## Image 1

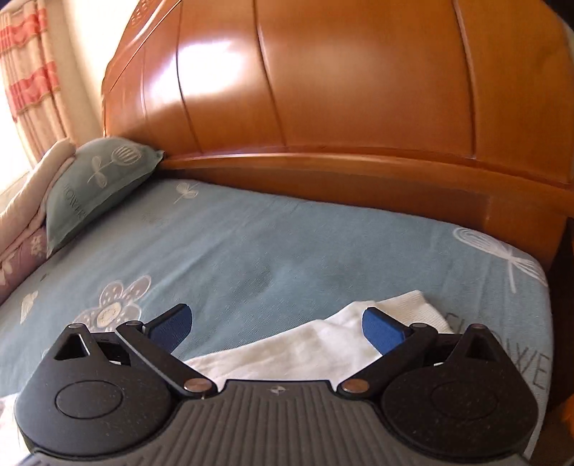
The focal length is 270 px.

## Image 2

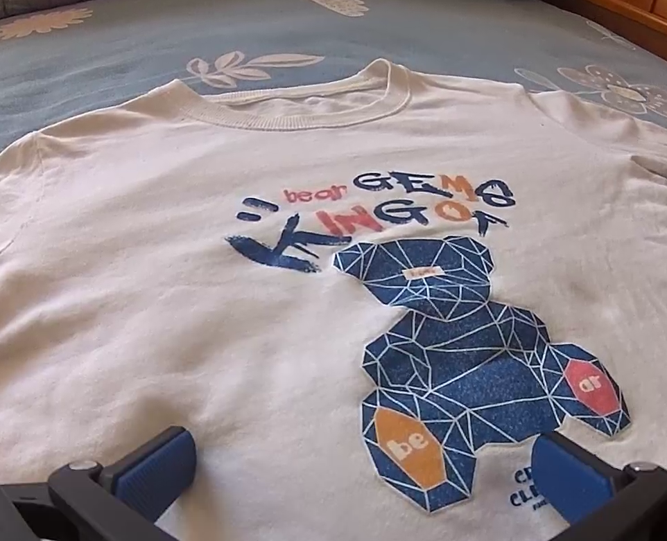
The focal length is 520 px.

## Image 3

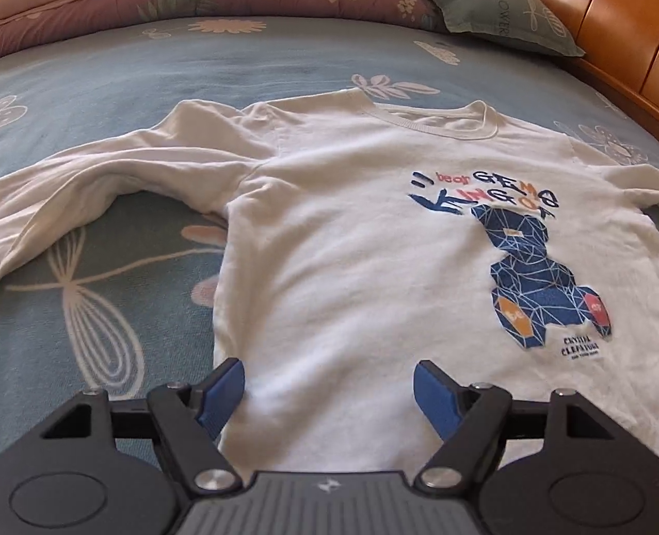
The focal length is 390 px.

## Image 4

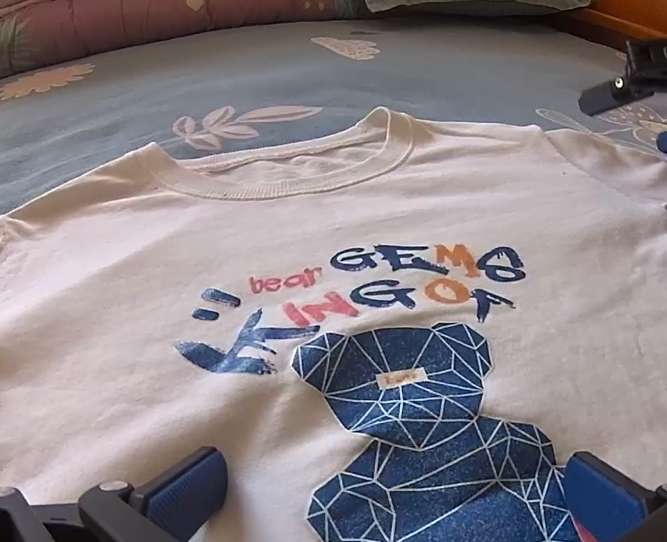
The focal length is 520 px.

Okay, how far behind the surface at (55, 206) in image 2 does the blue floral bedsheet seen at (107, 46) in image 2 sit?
21.4 cm.
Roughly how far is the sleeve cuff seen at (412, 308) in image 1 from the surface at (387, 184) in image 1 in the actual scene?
15.7 cm.
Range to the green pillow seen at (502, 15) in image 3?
69.8 cm.
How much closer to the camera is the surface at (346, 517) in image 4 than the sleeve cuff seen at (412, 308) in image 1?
4.4 cm.
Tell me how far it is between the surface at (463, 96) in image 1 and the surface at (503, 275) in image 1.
16.1 cm.
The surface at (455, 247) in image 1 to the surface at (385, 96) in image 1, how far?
16.4 cm.
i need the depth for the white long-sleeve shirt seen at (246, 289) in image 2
19.7 cm.
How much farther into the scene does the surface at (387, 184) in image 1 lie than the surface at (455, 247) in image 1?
6.4 cm.
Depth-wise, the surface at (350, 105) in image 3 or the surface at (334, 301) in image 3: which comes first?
The surface at (334, 301) in image 3.
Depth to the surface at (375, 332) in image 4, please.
18.7 cm.
